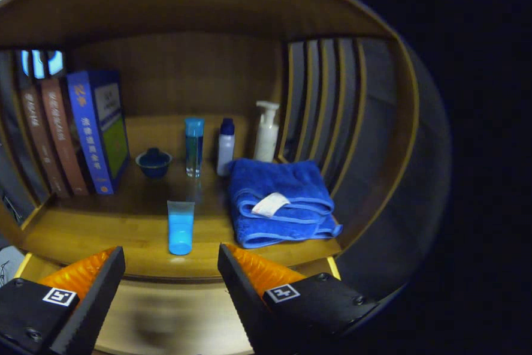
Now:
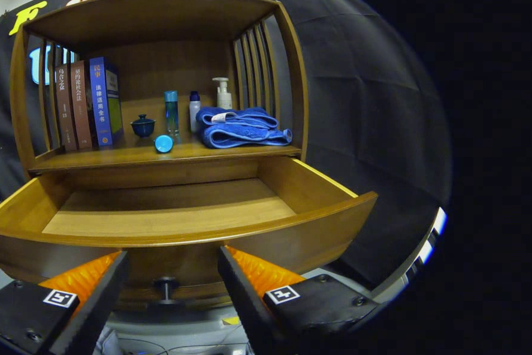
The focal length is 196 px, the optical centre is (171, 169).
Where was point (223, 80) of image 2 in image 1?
[270, 108]
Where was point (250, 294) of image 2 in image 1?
on the gripper
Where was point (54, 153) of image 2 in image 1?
[44, 209]
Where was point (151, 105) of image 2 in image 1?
[167, 125]
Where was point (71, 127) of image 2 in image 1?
[58, 173]
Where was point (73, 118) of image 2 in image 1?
[58, 162]
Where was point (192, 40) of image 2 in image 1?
[228, 34]
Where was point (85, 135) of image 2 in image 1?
[79, 182]
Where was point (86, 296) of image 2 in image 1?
on the gripper
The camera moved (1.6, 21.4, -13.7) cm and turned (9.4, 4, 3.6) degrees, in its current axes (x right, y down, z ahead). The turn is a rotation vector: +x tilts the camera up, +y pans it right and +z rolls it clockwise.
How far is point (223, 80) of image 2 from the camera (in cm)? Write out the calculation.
In image 1: (270, 108)
Lens distortion: too large to triangulate
Estimated depth ≈ 53.8 cm
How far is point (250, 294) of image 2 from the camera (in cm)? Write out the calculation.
In image 1: it moves with the camera, so can't triangulate
Estimated depth ≈ 7.3 cm
